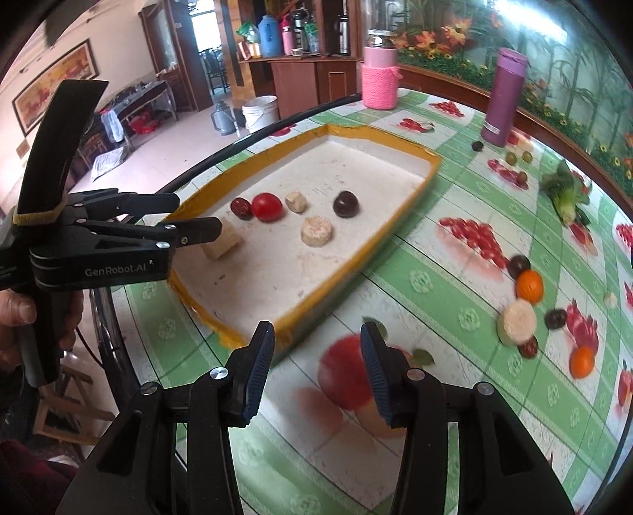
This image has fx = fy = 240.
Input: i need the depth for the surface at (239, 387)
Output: 7.2 centimetres.
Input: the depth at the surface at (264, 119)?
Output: 162.6 centimetres.
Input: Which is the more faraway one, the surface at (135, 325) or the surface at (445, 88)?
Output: The surface at (445, 88).
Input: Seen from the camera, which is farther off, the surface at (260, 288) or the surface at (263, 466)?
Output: The surface at (260, 288).
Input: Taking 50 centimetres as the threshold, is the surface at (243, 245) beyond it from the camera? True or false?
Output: False.
